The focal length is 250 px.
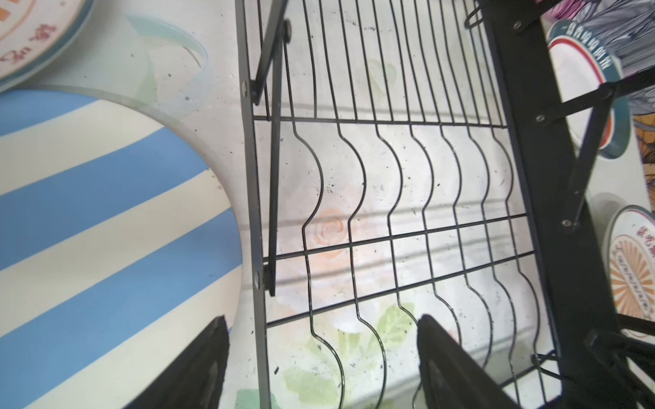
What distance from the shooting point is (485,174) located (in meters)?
0.27

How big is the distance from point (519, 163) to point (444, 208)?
0.315 feet

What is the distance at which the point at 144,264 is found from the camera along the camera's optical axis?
0.15 meters

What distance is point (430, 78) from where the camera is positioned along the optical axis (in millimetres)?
253

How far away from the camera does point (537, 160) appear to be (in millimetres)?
243

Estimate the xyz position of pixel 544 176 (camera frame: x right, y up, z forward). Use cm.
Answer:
(20.9, 2.5, 23.9)

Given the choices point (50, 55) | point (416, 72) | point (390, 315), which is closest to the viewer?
point (50, 55)

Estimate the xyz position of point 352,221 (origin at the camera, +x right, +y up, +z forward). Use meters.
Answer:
(0.020, -0.012, 0.204)

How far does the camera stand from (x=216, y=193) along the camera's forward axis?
165 mm

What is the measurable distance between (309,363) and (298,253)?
0.07 m

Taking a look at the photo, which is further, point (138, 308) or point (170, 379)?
point (138, 308)

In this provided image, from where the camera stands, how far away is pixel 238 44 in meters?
0.19

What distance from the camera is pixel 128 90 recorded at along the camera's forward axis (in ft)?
0.53

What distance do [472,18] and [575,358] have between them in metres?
0.35

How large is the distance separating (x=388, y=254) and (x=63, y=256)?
214 millimetres

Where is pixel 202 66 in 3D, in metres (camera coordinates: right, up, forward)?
(-0.094, 0.097, 0.180)

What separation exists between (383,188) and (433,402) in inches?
5.82

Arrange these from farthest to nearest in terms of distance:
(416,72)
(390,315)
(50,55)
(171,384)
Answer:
1. (416,72)
2. (390,315)
3. (50,55)
4. (171,384)

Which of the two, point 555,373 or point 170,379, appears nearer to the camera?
point 170,379

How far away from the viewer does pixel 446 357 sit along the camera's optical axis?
0.256 ft

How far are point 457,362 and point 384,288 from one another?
138 mm

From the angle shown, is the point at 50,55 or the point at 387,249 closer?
the point at 50,55

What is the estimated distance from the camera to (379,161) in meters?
0.22
